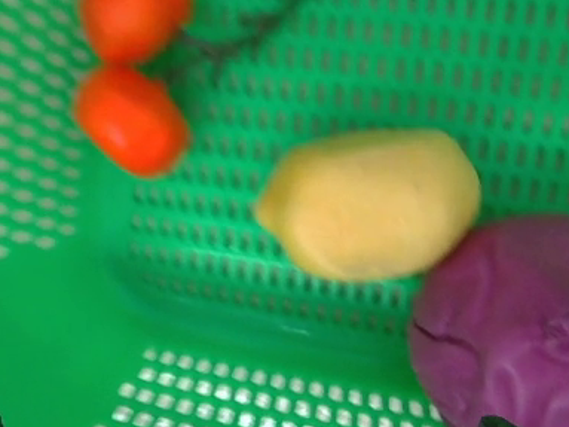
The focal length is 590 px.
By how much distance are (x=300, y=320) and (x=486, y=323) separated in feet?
0.272

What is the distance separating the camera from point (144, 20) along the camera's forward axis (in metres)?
0.188

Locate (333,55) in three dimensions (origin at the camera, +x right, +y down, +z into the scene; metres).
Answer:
(0.017, -0.057, 0.218)

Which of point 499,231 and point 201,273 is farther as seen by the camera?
point 201,273

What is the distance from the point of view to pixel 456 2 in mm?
213

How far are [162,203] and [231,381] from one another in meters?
0.075

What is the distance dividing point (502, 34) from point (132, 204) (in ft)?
0.490

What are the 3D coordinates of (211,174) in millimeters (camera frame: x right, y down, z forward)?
(-29, -15, 228)

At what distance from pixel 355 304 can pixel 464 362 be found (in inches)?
2.50

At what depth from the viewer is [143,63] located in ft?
0.734

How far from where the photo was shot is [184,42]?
0.692ft

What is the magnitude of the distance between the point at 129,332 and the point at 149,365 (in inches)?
0.78

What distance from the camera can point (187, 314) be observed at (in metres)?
0.237

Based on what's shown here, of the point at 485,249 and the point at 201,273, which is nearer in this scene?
the point at 485,249

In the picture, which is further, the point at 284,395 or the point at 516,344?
the point at 284,395

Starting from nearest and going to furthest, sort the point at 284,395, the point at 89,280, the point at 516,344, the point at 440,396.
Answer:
1. the point at 516,344
2. the point at 440,396
3. the point at 284,395
4. the point at 89,280

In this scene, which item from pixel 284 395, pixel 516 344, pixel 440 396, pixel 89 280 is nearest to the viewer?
pixel 516 344

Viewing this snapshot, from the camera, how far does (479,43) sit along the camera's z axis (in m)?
0.214

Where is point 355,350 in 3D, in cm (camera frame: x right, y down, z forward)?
(2.8, 5.4, 23.0)

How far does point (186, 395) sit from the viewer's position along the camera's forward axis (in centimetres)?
20.1

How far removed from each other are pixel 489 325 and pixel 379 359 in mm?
71

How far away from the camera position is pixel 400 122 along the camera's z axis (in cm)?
21.8

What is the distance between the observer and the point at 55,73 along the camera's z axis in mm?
200
